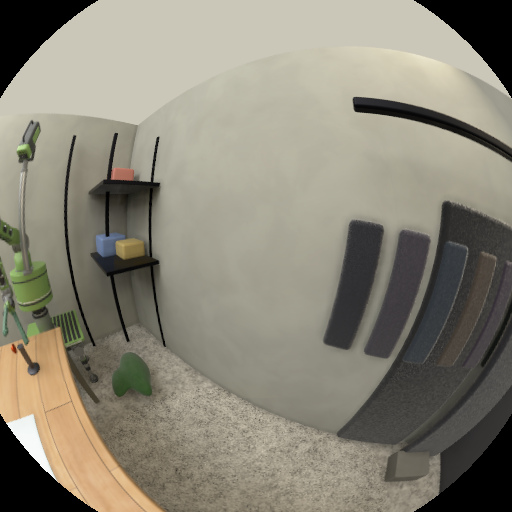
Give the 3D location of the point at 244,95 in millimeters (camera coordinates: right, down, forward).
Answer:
(-62, -870, 710)

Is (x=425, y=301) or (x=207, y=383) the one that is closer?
(x=425, y=301)

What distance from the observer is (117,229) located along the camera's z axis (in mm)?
1493

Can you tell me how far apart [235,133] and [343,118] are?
20.93 inches

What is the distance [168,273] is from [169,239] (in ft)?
0.87

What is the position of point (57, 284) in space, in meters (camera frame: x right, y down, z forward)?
(-1.859, 0.267, 0.941)

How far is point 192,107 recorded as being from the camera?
0.90 m

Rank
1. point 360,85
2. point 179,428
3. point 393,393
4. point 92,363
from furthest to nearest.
point 92,363 → point 179,428 → point 393,393 → point 360,85

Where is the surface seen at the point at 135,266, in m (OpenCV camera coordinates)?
(-0.867, 0.076, 1.105)

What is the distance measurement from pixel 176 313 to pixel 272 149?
1314mm

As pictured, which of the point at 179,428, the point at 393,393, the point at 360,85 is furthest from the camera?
the point at 179,428

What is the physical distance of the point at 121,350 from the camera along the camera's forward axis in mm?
1337

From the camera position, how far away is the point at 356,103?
0.30 meters

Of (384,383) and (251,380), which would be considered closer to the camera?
(384,383)

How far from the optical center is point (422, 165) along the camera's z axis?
412mm

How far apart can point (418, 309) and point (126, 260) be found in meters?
1.83

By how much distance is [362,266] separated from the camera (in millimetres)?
574

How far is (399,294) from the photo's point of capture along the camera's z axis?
510 mm

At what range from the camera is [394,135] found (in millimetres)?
441

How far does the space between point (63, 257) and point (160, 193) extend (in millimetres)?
1182

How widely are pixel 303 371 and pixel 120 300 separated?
197.3cm

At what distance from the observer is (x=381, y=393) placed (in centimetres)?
56.8

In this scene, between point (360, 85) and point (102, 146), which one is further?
point (102, 146)
